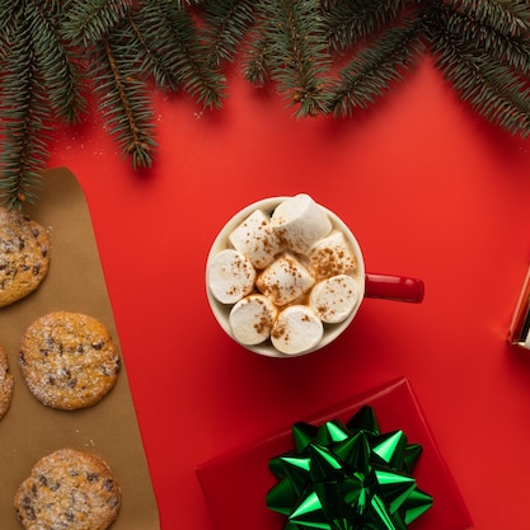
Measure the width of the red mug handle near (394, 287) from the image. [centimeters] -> I'd estimate 1.3 centimeters.
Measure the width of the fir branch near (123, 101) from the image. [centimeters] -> I'd estimate 3.2 centimeters.
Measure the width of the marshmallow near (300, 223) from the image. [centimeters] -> I'd estimate 3.0 centimeters.
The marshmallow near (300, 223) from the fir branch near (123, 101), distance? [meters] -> About 0.154 meters.
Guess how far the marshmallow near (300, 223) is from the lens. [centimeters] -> The camera is 53.5 centimeters from the marshmallow near (300, 223).
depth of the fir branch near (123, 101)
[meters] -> I'd estimate 0.607 meters.
